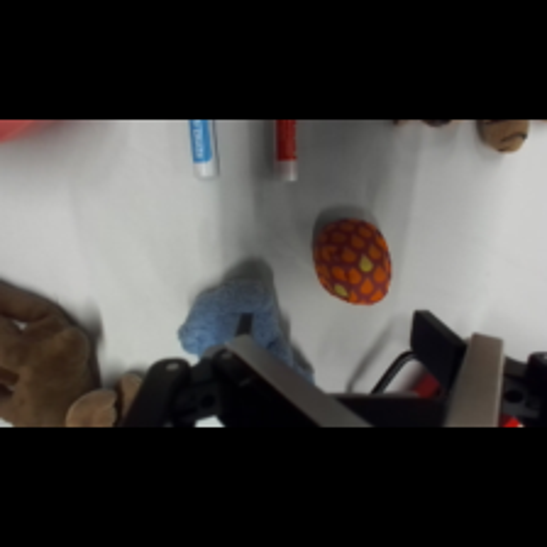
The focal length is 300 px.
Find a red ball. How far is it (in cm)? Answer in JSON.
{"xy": [352, 260], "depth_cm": 21.4}
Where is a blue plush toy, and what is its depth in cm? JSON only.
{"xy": [230, 304], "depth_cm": 23.5}
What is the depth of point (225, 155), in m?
0.23
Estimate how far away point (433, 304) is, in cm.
28.5
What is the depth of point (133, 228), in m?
0.25
